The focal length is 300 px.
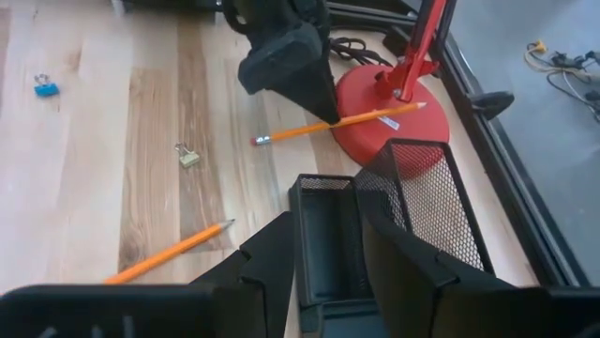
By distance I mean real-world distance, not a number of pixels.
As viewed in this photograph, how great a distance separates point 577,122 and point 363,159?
2610mm

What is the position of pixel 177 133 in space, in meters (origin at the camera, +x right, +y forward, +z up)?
(-0.116, 0.285, 0.035)

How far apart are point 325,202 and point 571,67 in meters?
3.148

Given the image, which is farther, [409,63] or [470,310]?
[409,63]

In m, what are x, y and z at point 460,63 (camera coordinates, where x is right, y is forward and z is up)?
(0.233, 0.443, 0.157)

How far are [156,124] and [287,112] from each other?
0.132m

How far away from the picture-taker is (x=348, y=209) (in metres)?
0.294

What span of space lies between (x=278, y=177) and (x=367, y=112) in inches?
4.80

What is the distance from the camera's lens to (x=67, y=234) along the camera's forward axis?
22.3 cm

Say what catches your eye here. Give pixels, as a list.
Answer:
- black mesh organizer [412, 203]

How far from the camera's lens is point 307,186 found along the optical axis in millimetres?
296

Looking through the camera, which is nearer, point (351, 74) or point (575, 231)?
point (351, 74)

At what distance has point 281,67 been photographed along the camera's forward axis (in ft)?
0.627

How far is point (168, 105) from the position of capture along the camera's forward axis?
11.63 inches

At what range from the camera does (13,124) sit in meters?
0.247

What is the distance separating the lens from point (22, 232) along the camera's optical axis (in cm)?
21.6

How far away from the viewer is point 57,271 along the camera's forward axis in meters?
0.211

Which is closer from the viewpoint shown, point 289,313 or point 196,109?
point 289,313
